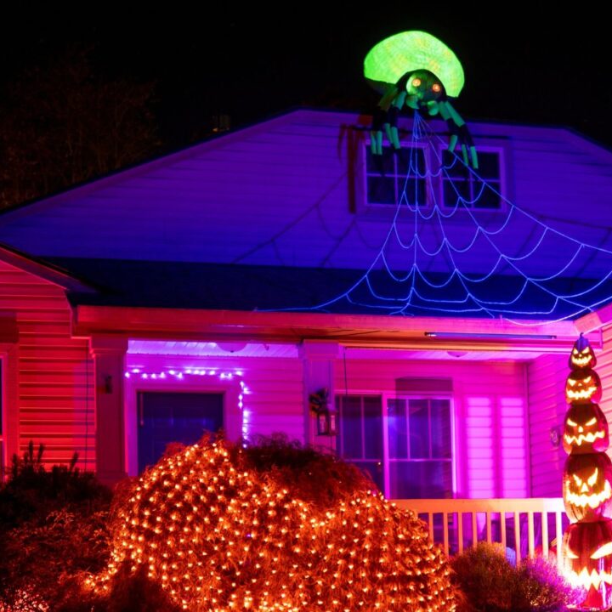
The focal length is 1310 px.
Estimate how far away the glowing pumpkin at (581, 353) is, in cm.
1350.0
